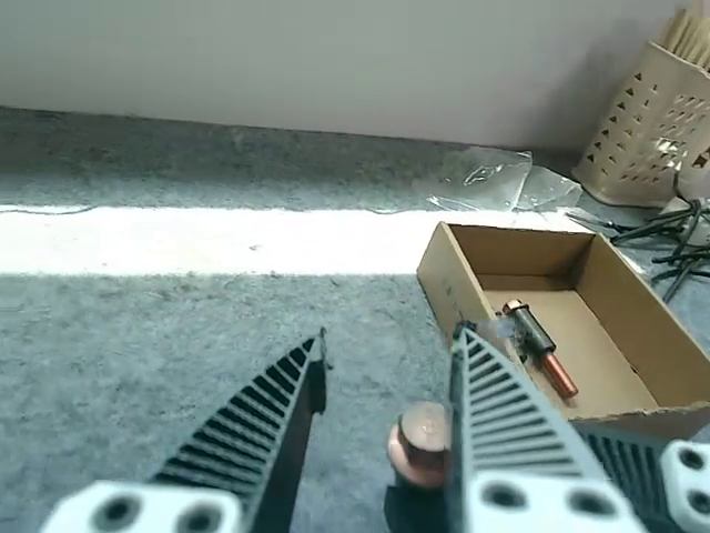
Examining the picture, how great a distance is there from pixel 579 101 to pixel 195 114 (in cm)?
43.6

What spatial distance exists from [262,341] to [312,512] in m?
0.10

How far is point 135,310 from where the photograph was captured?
0.29m

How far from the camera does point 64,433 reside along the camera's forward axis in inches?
9.03

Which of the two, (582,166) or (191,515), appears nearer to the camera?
(191,515)

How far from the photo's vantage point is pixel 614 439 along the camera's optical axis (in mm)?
126

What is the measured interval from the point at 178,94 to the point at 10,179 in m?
0.16

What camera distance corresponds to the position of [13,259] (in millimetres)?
294

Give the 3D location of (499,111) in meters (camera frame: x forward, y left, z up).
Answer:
(0.568, -0.164, 0.173)

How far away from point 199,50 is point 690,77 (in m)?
0.45

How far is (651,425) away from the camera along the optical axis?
286mm

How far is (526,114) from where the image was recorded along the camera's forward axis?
58.3 cm

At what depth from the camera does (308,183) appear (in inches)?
17.07

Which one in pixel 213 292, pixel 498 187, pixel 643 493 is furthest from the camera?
pixel 498 187

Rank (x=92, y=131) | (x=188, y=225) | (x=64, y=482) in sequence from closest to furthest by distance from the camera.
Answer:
(x=64, y=482), (x=188, y=225), (x=92, y=131)

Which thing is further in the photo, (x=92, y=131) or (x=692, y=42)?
(x=692, y=42)

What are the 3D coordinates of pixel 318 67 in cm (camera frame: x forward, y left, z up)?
(46.7, 3.3, 18.4)

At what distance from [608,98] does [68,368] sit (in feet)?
2.04

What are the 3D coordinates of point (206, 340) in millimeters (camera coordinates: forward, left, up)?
(287, 85, -43)

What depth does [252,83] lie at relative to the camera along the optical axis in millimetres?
457

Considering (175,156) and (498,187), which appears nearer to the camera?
(175,156)

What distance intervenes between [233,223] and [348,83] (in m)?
0.21

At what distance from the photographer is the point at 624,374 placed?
35.9 centimetres
